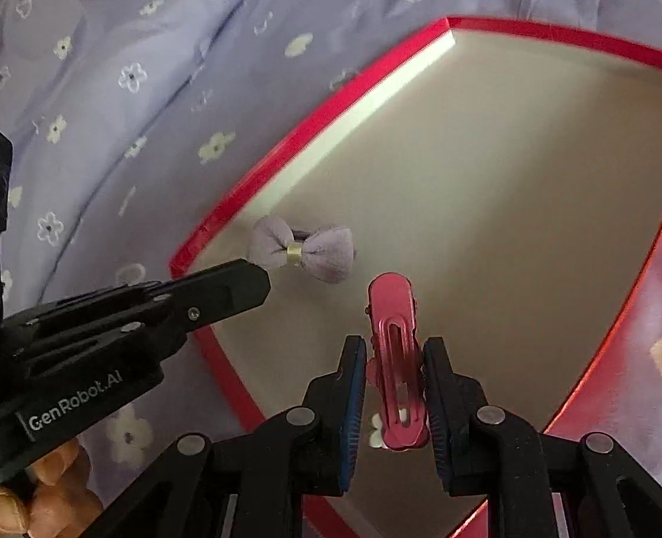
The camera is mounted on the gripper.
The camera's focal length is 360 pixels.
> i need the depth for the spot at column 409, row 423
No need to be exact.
roughly 11 centimeters
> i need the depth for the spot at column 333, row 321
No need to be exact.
roughly 17 centimeters
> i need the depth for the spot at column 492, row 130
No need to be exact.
roughly 18 centimeters
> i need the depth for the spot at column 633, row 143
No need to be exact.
roughly 13 centimeters
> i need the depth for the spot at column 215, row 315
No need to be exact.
roughly 14 centimeters
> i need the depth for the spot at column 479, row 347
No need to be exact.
roughly 13 centimeters
